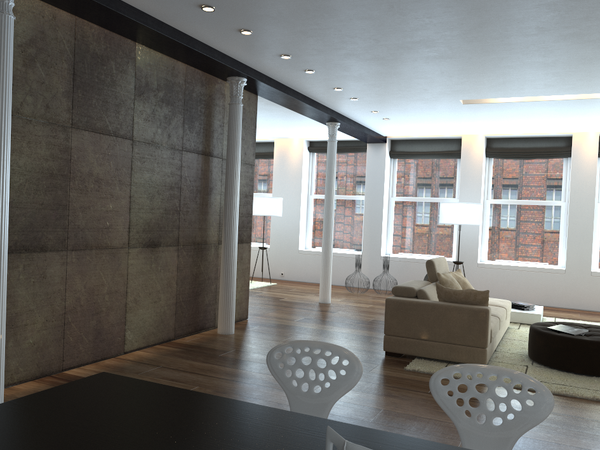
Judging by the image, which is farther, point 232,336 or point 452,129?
point 452,129

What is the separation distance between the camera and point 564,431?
3.79 m

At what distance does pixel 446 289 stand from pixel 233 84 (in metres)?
3.20

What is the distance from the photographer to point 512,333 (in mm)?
7102

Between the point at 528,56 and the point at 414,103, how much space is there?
8.06 ft

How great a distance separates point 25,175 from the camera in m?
4.19

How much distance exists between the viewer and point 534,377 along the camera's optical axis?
5.07 m

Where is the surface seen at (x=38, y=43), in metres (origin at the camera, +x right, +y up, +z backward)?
(-1.98, 1.37, -4.25)

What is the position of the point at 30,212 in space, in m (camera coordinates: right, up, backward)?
(-2.04, 0.10, -4.25)

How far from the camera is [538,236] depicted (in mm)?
10211

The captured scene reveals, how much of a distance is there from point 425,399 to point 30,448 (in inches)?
135

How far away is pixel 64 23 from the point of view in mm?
4456

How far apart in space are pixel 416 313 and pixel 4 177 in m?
3.79

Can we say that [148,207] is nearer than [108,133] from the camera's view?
No

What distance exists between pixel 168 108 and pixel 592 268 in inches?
311

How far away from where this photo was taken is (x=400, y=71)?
6.15 m

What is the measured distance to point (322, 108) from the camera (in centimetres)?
813

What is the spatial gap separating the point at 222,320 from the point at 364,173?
20.1 feet

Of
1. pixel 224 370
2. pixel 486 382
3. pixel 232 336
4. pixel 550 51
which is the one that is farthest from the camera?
pixel 232 336

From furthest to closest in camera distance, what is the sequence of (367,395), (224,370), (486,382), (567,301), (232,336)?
(567,301)
(232,336)
(224,370)
(367,395)
(486,382)

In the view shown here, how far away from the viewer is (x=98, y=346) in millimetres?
4949

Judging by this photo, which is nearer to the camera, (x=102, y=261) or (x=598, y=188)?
(x=102, y=261)

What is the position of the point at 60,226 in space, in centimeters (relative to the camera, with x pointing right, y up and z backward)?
(-193, -2, -451)
